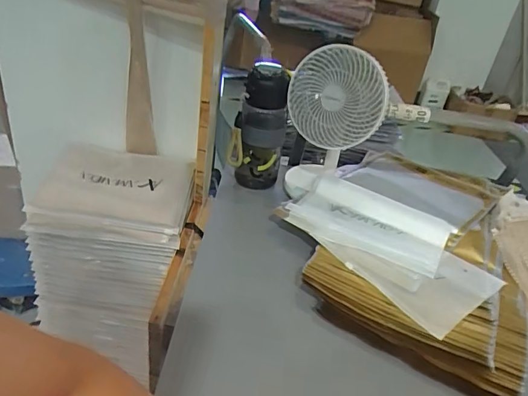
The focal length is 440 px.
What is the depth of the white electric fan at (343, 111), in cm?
73.2
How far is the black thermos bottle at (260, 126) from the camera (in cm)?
77.0
